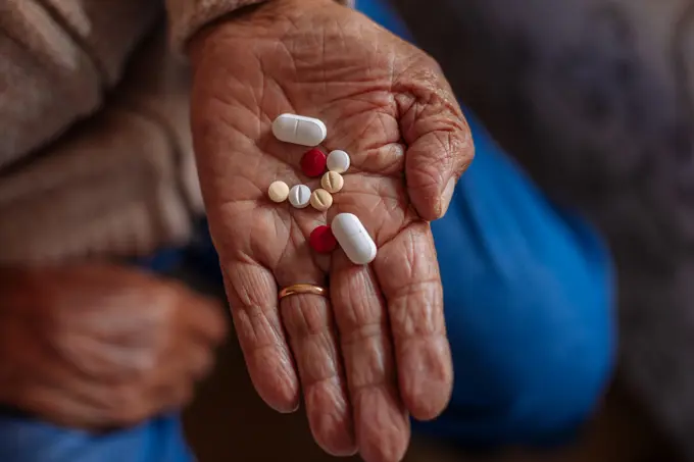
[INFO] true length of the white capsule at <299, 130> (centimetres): 2
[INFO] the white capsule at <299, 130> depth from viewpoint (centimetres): 36
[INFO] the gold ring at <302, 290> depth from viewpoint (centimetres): 35
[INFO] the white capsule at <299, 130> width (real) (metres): 0.01
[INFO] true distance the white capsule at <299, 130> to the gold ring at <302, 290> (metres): 0.06
